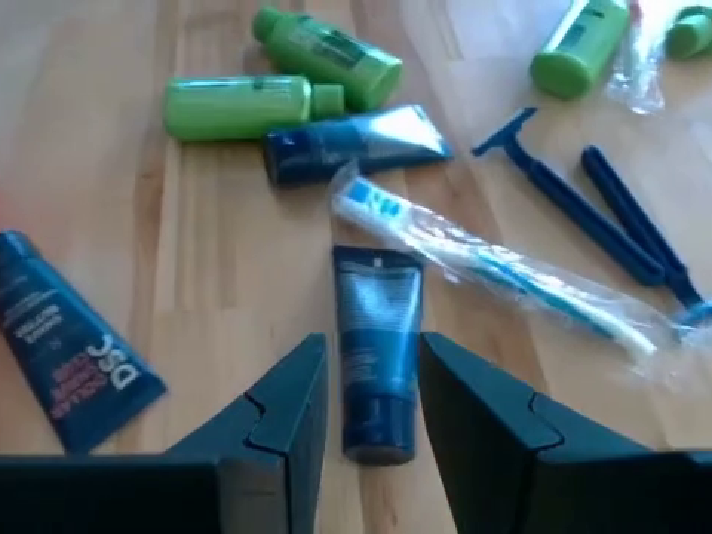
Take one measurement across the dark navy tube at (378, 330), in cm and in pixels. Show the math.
Real size ≈ 10.0 cm
Opposite edges: (378, 249), (378, 465)
Size in the image = 465 - 249 = 216 px
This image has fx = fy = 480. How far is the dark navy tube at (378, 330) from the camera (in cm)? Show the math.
Depth = focal length * real size / size in the image = 480 * 10.0 / 216 = 22.2 cm
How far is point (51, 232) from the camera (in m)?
0.25
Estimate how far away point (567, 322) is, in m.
0.22
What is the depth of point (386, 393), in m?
0.18
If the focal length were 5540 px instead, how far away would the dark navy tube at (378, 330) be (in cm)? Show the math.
Depth = focal length * real size / size in the image = 5540 * 10.0 / 216 = 256.5 cm
